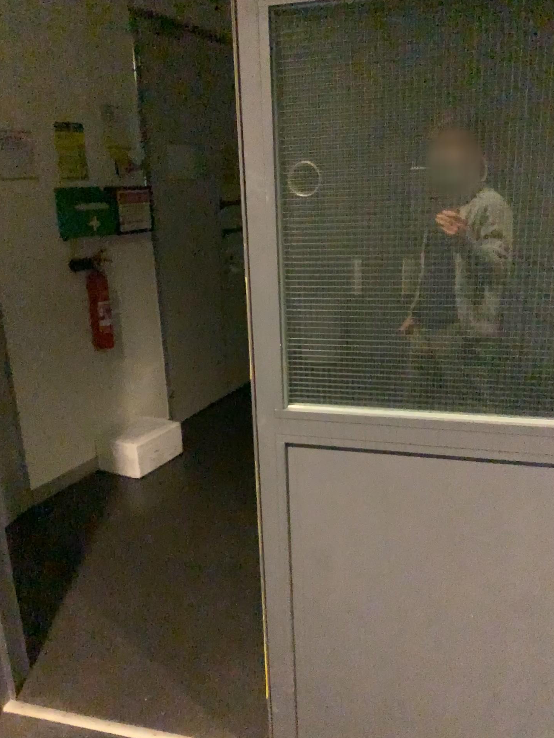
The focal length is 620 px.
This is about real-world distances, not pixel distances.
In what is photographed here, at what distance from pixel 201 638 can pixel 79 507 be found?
1198 mm

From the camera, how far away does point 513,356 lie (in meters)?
1.25

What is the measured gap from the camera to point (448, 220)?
1.20m

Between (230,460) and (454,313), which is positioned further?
(230,460)

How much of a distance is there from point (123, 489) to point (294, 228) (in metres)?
2.36

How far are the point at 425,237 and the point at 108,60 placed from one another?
276 cm

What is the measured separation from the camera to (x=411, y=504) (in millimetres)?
1378

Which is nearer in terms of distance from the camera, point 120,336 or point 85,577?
point 85,577

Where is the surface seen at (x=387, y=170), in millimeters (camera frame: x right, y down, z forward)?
(216, -387, 1204)

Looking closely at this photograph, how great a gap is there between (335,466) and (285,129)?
0.72 metres

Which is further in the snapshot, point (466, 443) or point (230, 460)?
point (230, 460)

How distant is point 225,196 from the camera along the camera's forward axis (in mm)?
4486

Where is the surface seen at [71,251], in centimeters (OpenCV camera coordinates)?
(-106, -60, 318)

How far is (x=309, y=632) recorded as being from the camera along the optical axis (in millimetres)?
1550

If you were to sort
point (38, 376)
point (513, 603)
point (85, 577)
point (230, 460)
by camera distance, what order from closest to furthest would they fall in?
point (513, 603)
point (85, 577)
point (38, 376)
point (230, 460)

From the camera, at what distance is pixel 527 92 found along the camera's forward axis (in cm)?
110

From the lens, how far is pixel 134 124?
11.6ft

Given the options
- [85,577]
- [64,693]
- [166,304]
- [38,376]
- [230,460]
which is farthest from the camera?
[166,304]

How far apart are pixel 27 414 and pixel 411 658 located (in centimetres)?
223

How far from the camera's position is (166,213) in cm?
391

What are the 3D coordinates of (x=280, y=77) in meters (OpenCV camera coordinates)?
(0.01, -0.57, 1.20)

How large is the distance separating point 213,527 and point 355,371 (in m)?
1.78

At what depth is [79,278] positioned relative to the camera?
3254 millimetres
